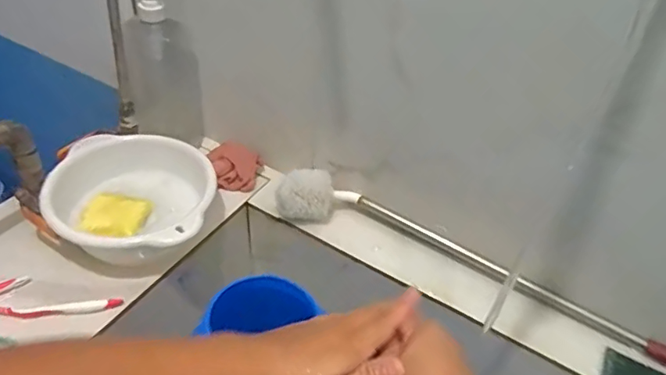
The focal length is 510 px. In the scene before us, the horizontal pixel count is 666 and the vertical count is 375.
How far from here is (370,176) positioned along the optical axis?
736 mm

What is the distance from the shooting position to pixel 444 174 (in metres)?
0.69

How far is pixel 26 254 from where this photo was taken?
2.153ft

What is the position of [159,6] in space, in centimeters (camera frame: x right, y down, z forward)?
(-23.2, -24.3, 68.2)

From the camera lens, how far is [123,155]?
0.71 metres

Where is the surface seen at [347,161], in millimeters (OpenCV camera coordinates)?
(21, -38, 738)

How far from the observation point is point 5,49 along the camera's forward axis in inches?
49.21

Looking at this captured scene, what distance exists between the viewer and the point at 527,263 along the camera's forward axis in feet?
2.15

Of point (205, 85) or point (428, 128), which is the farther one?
point (205, 85)

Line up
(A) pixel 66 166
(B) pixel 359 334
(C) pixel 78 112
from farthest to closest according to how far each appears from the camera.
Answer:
1. (C) pixel 78 112
2. (A) pixel 66 166
3. (B) pixel 359 334

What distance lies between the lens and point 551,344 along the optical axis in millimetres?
632

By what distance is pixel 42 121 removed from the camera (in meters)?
1.41

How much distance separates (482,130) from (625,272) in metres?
0.25

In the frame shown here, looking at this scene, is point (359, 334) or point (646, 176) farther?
point (646, 176)

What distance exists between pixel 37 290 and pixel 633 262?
2.404 ft

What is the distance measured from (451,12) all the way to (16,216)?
63.0 centimetres

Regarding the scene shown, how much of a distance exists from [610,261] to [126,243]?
1.902ft

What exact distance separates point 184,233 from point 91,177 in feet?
0.66

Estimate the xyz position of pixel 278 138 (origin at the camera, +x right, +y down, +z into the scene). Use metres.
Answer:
(-0.083, -0.075, 0.778)

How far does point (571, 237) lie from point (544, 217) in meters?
0.04

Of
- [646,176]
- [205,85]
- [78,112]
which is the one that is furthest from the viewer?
[78,112]

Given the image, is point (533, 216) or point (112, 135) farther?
point (112, 135)

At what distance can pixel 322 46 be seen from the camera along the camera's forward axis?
65.7cm
